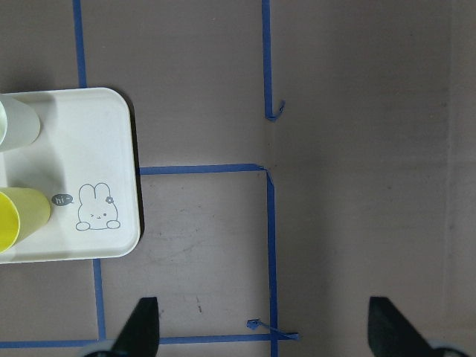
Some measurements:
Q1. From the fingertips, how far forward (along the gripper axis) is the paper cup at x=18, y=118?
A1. about 0.250 m

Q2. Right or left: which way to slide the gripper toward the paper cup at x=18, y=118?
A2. left

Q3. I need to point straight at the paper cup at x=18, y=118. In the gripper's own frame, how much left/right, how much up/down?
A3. left by 0.271 m; up by 0.101 m

